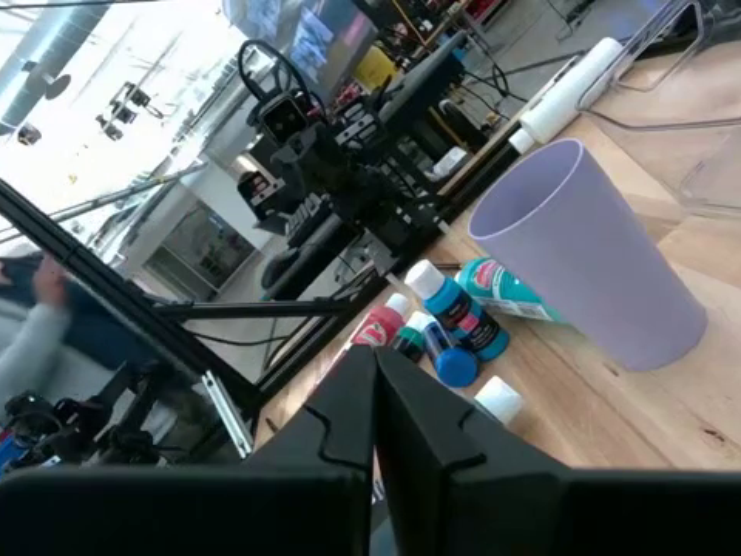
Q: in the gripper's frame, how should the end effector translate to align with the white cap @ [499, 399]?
The move is 104 mm to the right and 135 mm down.
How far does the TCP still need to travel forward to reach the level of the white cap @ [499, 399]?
The white cap @ [499, 399] is 189 mm ahead.
